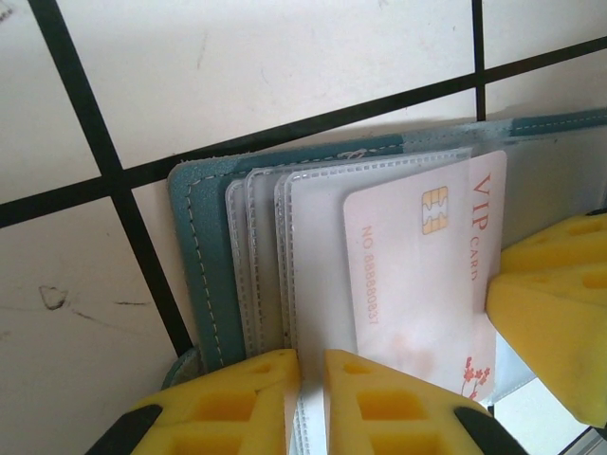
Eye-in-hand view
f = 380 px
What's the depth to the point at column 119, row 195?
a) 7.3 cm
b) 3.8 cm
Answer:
a
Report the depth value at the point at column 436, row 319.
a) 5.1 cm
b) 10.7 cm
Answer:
b
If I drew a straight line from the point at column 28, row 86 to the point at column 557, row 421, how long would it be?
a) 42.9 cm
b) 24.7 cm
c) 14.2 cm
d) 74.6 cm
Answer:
b
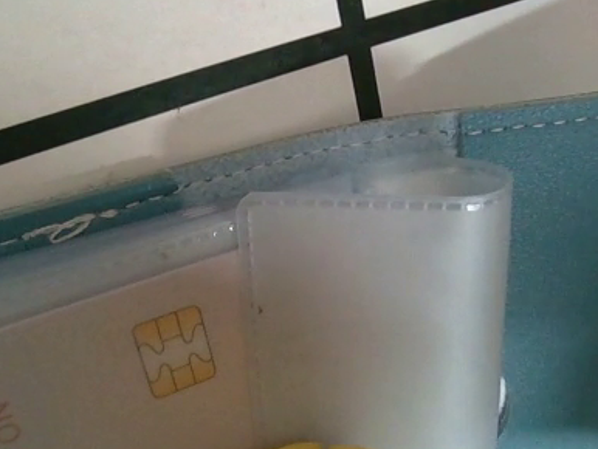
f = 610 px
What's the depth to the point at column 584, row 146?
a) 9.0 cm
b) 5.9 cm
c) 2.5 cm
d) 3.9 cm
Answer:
a
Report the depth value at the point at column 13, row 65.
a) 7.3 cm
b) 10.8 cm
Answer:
a
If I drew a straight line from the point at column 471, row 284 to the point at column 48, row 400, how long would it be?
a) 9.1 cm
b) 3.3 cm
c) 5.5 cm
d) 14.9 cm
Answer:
c
